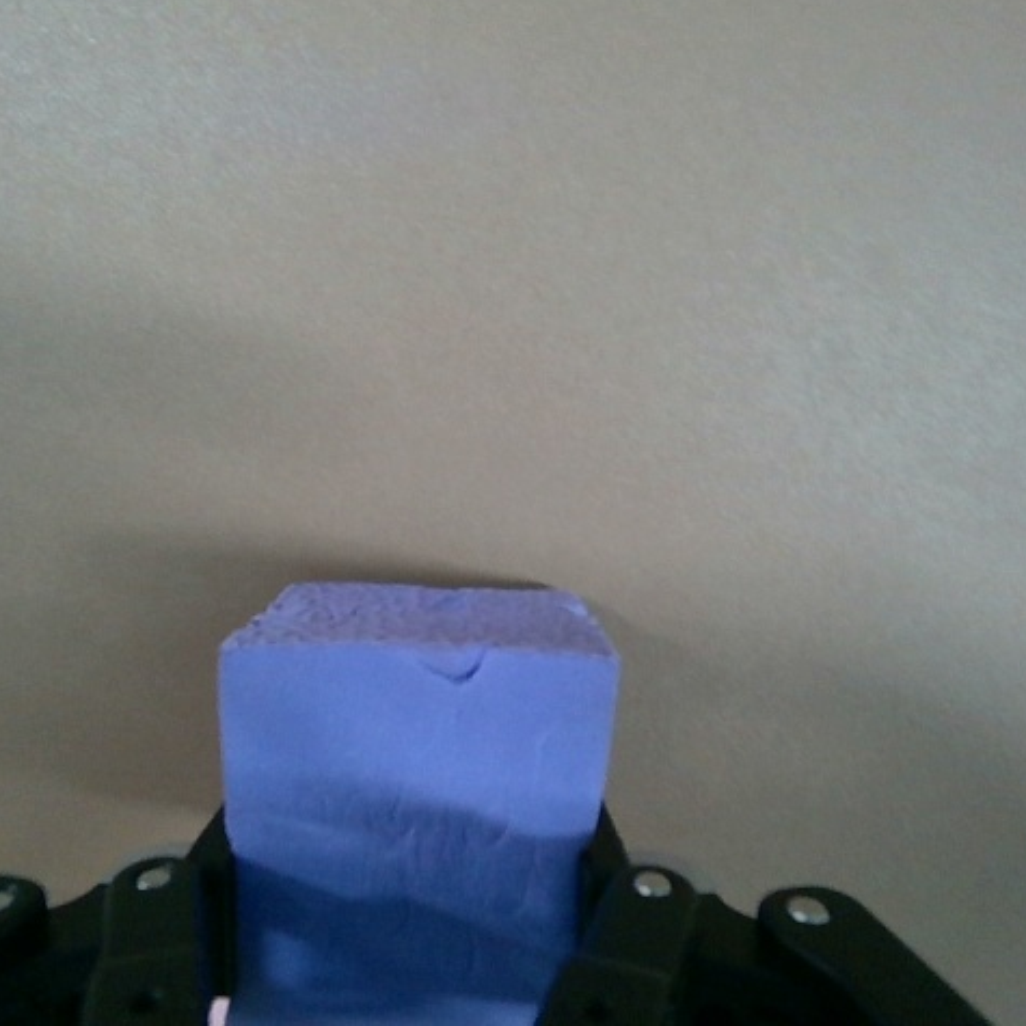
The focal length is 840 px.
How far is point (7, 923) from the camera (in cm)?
10.4
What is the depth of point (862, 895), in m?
0.20
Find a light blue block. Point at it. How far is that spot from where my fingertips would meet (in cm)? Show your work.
Where the fingertips would meet: pixel (420, 833), depth ≈ 16.4 cm
Light blue block: pixel (415, 733), depth ≈ 12.0 cm
Forward = object depth − fingertip depth = 12.0 − 16.4 = -4.4 cm
Right of the fingertips ≈ 0.2 cm
Down from the fingertips ≈ -3.1 cm
Straight-line distance = √(forward² + right² + down²) = √((-4.4)² + 0.2² + (-3.1)²) = 5.4 cm
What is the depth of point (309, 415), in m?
0.17
